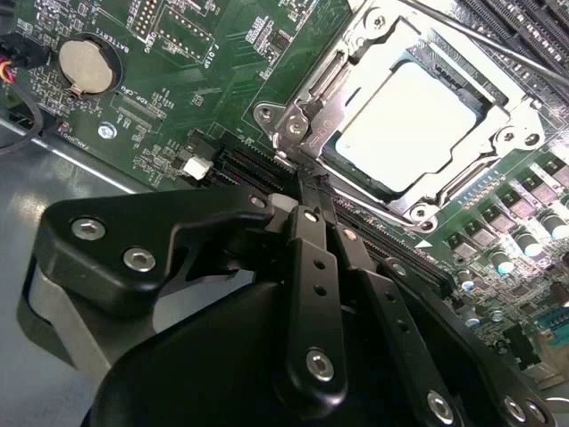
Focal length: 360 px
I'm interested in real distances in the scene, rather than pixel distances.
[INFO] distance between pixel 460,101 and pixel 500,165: 4.2 centimetres
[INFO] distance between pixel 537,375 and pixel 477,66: 17.4 centimetres
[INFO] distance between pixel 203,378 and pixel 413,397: 3.8 centimetres
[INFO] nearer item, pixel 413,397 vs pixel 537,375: Pixel 413,397
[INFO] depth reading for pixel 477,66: 12.7 centimetres
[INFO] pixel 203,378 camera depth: 5.9 centimetres
